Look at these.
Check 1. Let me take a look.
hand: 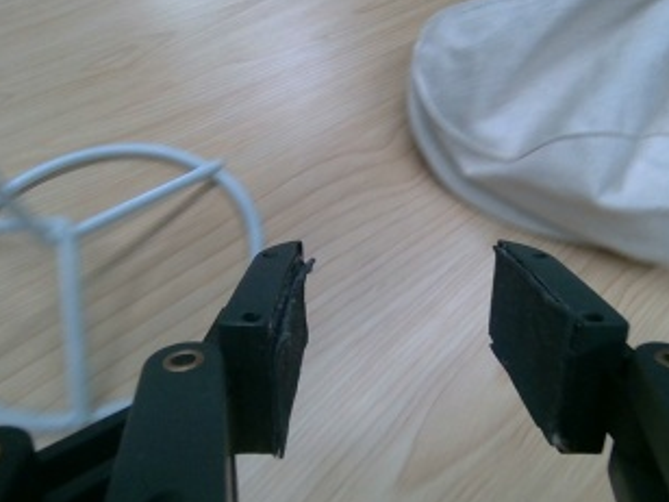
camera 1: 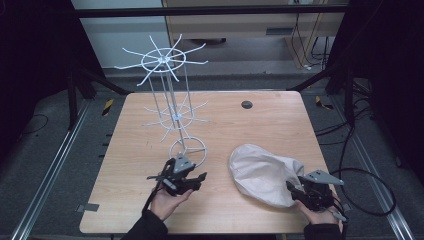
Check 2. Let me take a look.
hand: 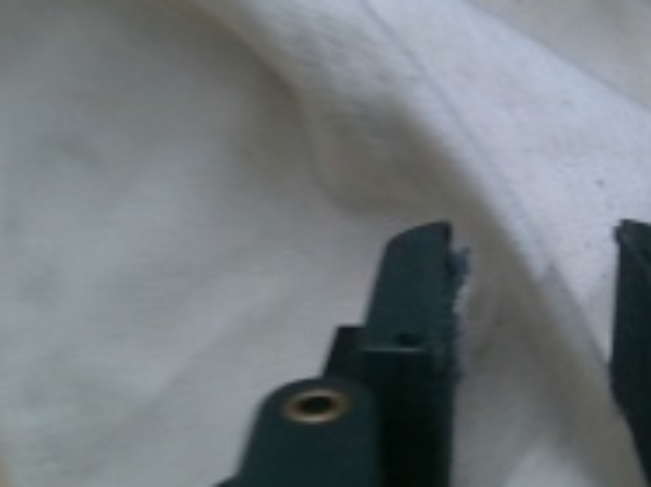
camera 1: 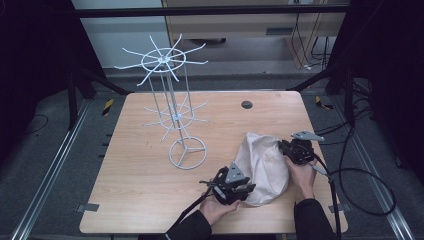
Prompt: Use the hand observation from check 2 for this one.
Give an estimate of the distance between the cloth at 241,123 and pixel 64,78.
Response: About 4.7 centimetres.

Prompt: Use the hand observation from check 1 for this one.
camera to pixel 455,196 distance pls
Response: About 22.5 centimetres.

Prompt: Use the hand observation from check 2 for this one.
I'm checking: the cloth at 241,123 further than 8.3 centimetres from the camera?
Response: Yep.

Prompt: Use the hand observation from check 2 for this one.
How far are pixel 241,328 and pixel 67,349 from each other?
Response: About 3.5 centimetres.

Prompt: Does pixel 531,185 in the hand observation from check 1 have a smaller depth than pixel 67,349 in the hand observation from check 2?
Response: Nope.

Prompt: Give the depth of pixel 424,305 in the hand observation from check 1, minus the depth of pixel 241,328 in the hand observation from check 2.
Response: 2.8 centimetres.

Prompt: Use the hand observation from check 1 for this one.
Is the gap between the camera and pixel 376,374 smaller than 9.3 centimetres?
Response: Nope.

